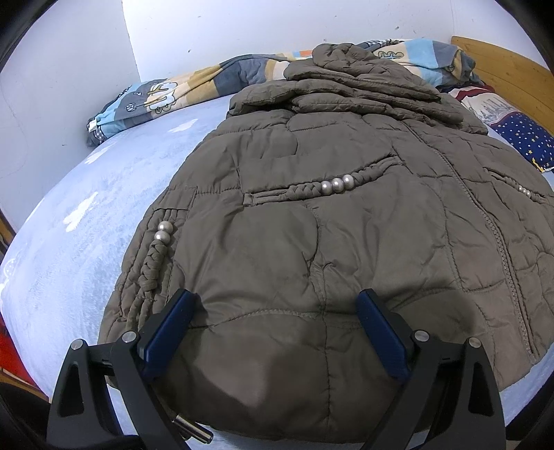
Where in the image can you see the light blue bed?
(87,215)

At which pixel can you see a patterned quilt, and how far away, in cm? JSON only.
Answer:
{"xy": [180, 90], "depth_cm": 56.9}

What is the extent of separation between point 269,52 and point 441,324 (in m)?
1.237

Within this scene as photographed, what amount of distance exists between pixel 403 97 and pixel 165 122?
59.3cm

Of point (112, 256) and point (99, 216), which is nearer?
point (112, 256)

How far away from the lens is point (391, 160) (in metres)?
0.152

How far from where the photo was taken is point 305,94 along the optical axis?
24.9 centimetres

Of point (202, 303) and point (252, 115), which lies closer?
point (202, 303)

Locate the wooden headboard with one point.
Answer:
(502, 66)

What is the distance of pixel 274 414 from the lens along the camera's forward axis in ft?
0.218

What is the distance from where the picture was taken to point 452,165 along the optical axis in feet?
0.468

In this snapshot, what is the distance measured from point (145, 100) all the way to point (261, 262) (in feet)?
2.743

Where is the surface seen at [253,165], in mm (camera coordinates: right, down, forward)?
(-18, -56, 174)

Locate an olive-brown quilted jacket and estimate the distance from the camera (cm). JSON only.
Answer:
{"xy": [312, 225], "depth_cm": 12.8}

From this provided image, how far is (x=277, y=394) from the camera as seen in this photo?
0.072 metres

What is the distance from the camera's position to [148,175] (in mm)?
261

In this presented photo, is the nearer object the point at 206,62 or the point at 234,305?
the point at 234,305

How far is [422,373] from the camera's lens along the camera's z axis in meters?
0.044

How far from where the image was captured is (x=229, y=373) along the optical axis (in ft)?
0.261

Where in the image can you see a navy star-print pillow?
(523, 135)

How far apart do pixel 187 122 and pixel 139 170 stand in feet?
0.735

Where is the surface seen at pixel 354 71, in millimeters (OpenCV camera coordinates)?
(124, -250, 247)
